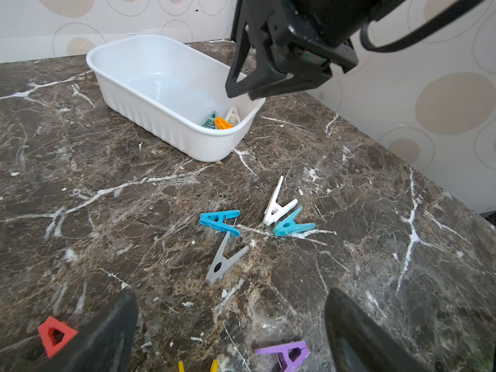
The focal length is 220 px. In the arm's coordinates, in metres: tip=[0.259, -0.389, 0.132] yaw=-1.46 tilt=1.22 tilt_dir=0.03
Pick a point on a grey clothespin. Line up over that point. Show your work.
Grey clothespin: pixel (220, 265)
Going straight down, the gripper lands at: (198, 344)
Offset right in the picture ≈ 0.015 m
Offset up in the picture ≈ 0.060 m
Picture right, in the arm's axes = (cos(yaw), sin(yaw)) = (cos(-1.46), sin(-1.46)) = (0.111, -0.994)
Picture up, in the arm's axes = (-sin(yaw), cos(yaw)) = (0.994, 0.111)
Move = offset right · picture right + offset up · picture up = 0.015 · (0.111, -0.994) + 0.060 · (0.994, 0.111) = (0.061, -0.008) m
New position = tip + move = (0.259, -0.389) + (0.061, -0.008) = (0.320, -0.397) m
Distance to move = √(0.061² + (-0.008)²) = 0.062 m
Lined up to begin with (within 0.02 m)? 0.062 ≥ 0.02, so no
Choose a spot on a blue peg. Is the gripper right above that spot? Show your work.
Blue peg: pixel (286, 227)
Going straight down, the gripper lands at: (198, 344)
Offset right in the picture ≈ 0.094 m
Offset up in the picture ≈ 0.108 m
Picture right, in the arm's axes = (cos(yaw), sin(yaw)) = (cos(-1.46), sin(-1.46)) = (0.111, -0.994)
Picture up, in the arm's axes = (-sin(yaw), cos(yaw)) = (0.994, 0.111)
Move = offset right · picture right + offset up · picture up = 0.094 · (0.111, -0.994) + 0.108 · (0.994, 0.111) = (0.118, -0.081) m
New position = tip + move = (0.259, -0.389) + (0.118, -0.081) = (0.377, -0.470) m
Distance to move = √(0.118² + (-0.081)²) = 0.143 m
Lined up (within 0.02 m)? 0.143 ≥ 0.02, so no
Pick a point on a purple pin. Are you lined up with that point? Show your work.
Purple pin: pixel (297, 355)
Going straight down, the gripper lands at: (198, 344)
Offset right in the picture ≈ 0.087 m
Offset up in the picture ≈ -0.007 m
Picture right, in the arm's axes = (cos(yaw), sin(yaw)) = (cos(-1.46), sin(-1.46)) = (0.111, -0.994)
Picture up, in the arm's axes = (-sin(yaw), cos(yaw)) = (0.994, 0.111)
Move = offset right · picture right + offset up · picture up = 0.087 · (0.111, -0.994) + (-0.007) · (0.994, 0.111) = (0.003, -0.087) m
New position = tip + move = (0.259, -0.389) + (0.003, -0.087) = (0.262, -0.476) m
Distance to move = √(0.003² + (-0.087)²) = 0.087 m
Lined up (within 0.02 m)? 0.087 ≥ 0.02, so no
